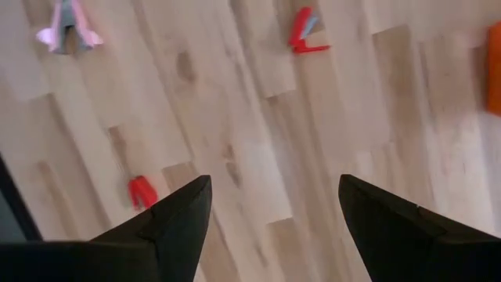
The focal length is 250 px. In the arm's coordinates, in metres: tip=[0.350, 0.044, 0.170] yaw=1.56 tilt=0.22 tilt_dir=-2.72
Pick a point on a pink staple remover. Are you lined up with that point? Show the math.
Pink staple remover: at (68, 18)
Where the gripper would land: (280, 133)
Error right in the picture ≈ -0.222 m
Error up in the picture ≈ 0.120 m
Picture right, in the arm's axes = (cos(yaw), sin(yaw)) = (cos(1.56), sin(1.56)) = (0.011, 1.000)
Picture up, in the arm's axes = (-sin(yaw), cos(yaw)) = (-1.000, 0.011)
Move = error right · picture right + error up · picture up = -0.222 · (0.011, 1.000) + 0.120 · (-1.000, 0.011) = (-0.122, -0.221) m
Goal = tip + move = (0.350, 0.044) + (-0.122, -0.221) = (0.228, -0.177) m
Distance to move = √((-0.122)² + (-0.221)²) = 0.252 m
Lined up (within 0.02 m)? 0.252 ≥ 0.02, so no
